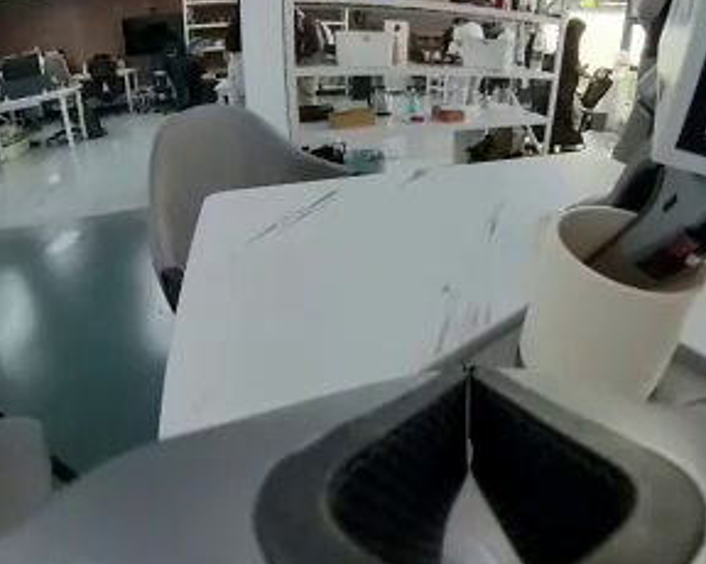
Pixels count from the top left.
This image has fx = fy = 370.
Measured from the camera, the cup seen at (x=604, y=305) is 5.5 inches away.
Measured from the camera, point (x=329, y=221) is 16.8 inches away.
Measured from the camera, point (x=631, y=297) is 5.0 inches away.
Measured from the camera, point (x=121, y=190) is 118.6 inches away.
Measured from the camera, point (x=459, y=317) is 11.3 inches away.
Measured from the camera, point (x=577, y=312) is 6.1 inches away.
